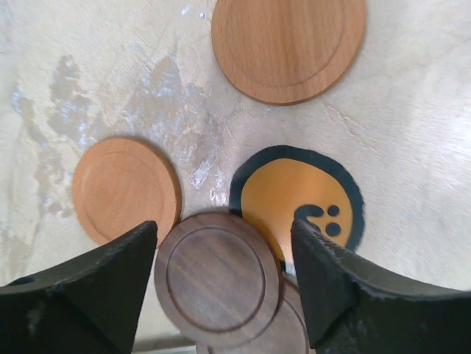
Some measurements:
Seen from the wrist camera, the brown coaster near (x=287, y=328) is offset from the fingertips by four centimetres right.
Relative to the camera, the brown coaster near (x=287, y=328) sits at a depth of twenty centimetres.
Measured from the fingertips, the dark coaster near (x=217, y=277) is seven centimetres away.
